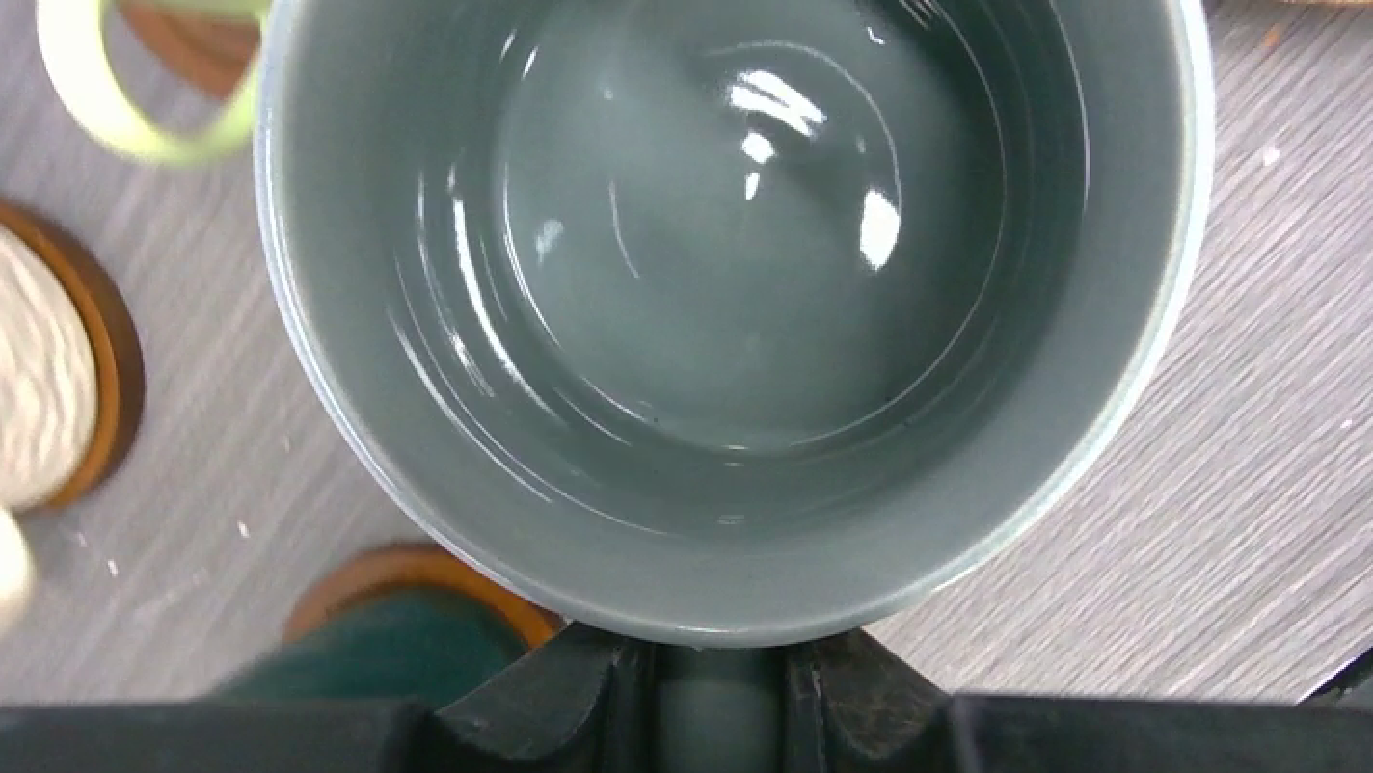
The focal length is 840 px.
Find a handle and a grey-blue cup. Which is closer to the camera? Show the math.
Handle: at (101, 106), depth: about 16.2 cm
Grey-blue cup: at (731, 265), depth: about 13.1 cm
Compare the depths: 13.1 < 16.2
Closer: grey-blue cup
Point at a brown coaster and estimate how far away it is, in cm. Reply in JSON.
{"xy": [402, 567], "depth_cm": 27.0}
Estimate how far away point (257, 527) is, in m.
0.285
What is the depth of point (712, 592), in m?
0.093
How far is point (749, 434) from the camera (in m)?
0.129
